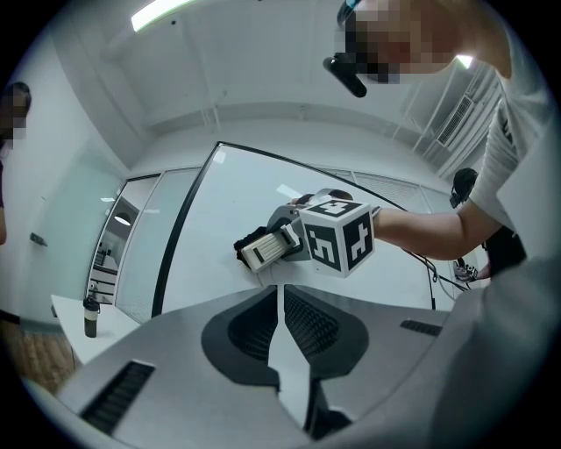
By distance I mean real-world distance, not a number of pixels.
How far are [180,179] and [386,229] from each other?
1.715 m

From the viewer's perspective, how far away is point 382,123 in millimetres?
1475

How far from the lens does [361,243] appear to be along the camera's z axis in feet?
0.429

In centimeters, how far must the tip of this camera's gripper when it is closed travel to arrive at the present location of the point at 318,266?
6.5

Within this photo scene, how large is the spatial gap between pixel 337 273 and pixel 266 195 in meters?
0.274

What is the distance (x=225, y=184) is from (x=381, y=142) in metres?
2.421

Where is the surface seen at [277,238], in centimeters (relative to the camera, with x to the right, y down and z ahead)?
(-0.6, 3.3, 27.2)

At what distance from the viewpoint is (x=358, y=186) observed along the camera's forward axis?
21.14 inches

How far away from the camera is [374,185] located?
3.977 feet

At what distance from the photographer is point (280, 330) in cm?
22.2

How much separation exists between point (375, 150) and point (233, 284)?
2.192 meters

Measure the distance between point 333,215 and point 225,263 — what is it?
22.1cm

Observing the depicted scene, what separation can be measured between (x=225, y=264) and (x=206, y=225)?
95mm

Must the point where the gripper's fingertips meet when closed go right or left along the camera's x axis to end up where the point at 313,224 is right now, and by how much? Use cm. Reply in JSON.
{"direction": "right", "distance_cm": 2.9}

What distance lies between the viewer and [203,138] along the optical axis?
150.3 cm

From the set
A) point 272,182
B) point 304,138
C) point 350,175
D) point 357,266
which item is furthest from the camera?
point 304,138

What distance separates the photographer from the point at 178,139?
59.53 inches

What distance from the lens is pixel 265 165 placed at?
1.324ft

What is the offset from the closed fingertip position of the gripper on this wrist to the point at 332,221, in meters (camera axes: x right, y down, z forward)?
(0.041, -0.055, 0.010)

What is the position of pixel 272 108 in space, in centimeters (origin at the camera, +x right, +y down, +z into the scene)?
(-11.5, -164.0, 154.1)

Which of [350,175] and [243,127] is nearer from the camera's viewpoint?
[350,175]

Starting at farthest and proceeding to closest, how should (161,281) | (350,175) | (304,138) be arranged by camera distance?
1. (304,138)
2. (350,175)
3. (161,281)

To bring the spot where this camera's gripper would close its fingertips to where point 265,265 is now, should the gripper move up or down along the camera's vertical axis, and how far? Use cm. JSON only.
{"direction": "down", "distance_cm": 2.6}

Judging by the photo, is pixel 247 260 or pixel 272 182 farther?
pixel 272 182

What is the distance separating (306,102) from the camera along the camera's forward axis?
1381 mm

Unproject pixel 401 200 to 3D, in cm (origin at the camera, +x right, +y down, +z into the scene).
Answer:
(131.9, -24.8, 114.2)
